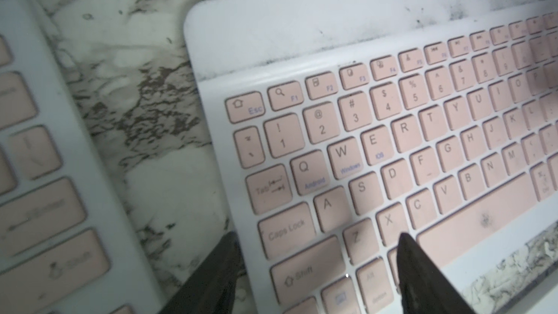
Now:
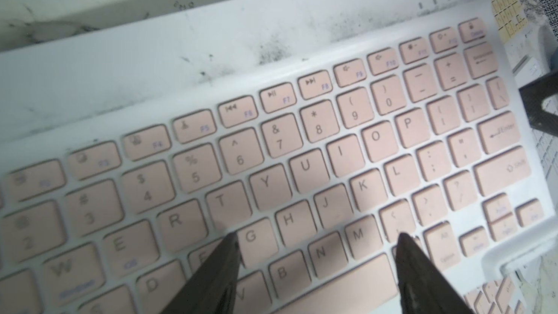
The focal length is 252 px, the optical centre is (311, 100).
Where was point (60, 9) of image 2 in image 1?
out of view
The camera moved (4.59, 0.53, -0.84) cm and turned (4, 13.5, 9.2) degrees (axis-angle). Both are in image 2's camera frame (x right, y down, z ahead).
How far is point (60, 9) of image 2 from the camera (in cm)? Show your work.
Match in image 1: out of view, so can't triangulate
Depth by eye ≈ 10.2 cm
